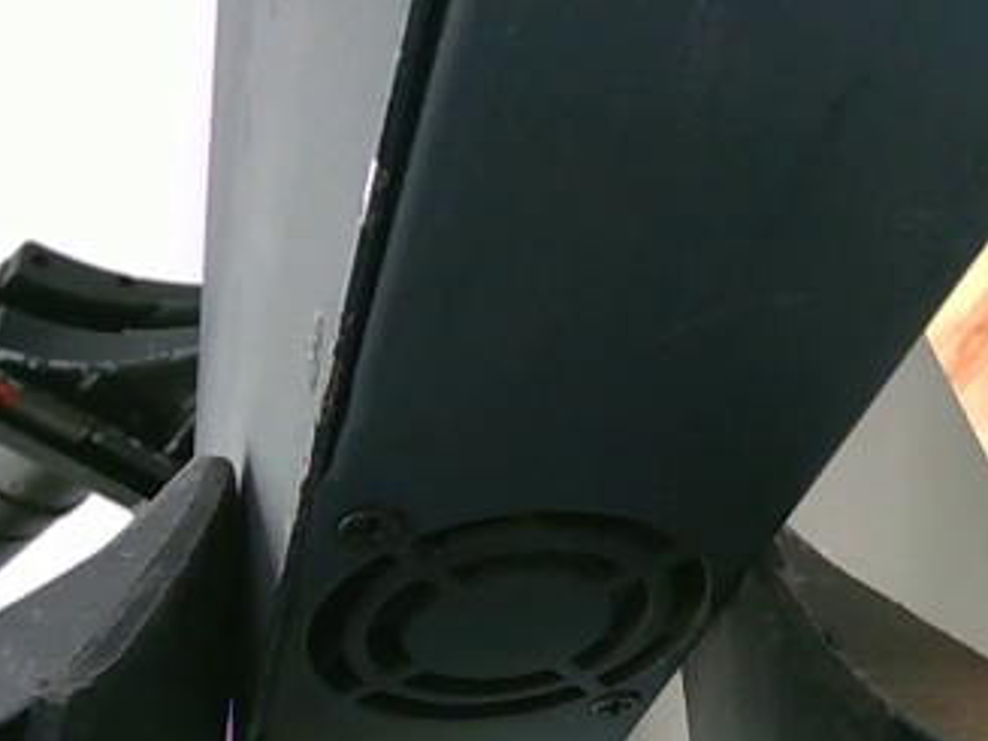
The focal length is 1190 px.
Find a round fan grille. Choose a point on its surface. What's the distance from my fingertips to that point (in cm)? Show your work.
Where the fingertips would meet: pixel (477, 482), depth ~ 14.9 cm
Round fan grille: pixel (512, 615), depth ~ 10.7 cm
Ahead = object depth - fingertip depth = 10.7 - 14.9 = -4.2 cm
Right of the fingertips ~ 0.4 cm
Down from the fingertips ~ 0.7 cm
Straight-line distance = sqrt(ahead**2 + right**2 + down**2) = sqrt((-4.2)**2 + 0.4**2 + 0.7**2) = 4.3 cm
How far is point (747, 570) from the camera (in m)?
0.11
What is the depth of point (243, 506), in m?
0.13
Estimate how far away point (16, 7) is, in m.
0.90
